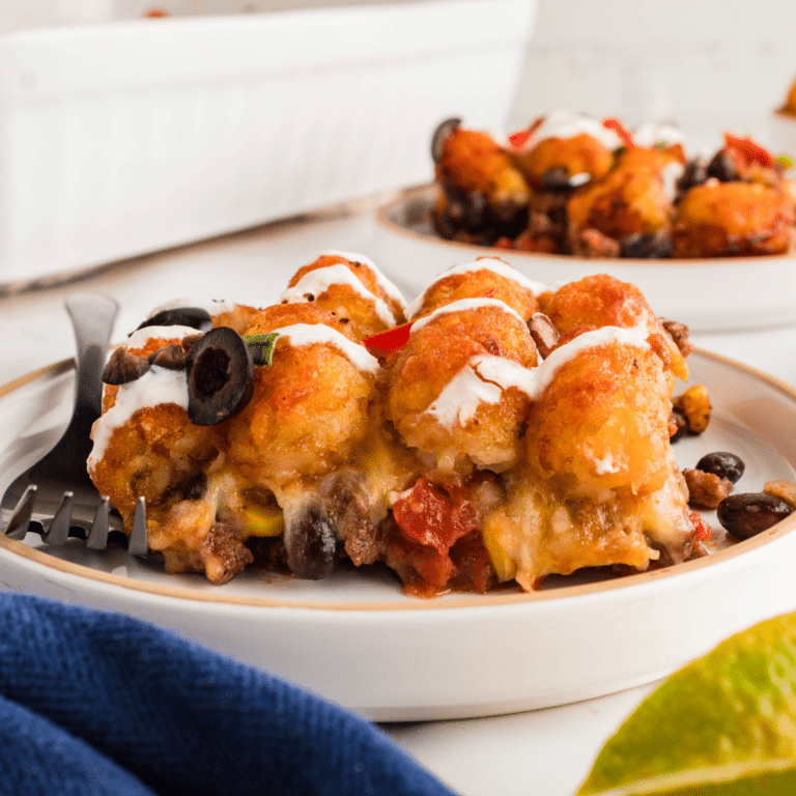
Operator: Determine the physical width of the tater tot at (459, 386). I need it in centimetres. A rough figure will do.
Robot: Looks like 2 centimetres.
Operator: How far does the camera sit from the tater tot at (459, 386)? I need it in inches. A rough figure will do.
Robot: 10 inches or so.
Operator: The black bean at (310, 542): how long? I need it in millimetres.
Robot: Around 12 millimetres, longest side.
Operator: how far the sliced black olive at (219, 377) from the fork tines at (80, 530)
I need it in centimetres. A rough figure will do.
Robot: About 4 centimetres apart.
